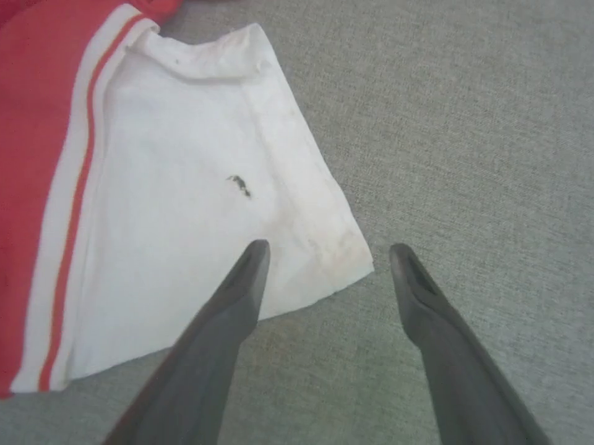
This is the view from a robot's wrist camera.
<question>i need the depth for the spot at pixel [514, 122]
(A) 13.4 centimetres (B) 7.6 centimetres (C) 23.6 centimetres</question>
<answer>(A)</answer>
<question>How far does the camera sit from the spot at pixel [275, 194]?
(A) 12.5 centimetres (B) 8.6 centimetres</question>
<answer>(A)</answer>
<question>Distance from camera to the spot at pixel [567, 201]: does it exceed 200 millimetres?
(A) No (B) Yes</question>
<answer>(A)</answer>
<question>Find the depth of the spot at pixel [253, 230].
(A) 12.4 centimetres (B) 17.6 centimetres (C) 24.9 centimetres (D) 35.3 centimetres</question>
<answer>(A)</answer>
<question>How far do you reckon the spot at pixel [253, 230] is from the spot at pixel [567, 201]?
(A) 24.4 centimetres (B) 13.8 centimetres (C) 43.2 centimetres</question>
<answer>(B)</answer>
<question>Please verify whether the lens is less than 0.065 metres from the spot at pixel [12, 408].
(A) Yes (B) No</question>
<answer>(B)</answer>
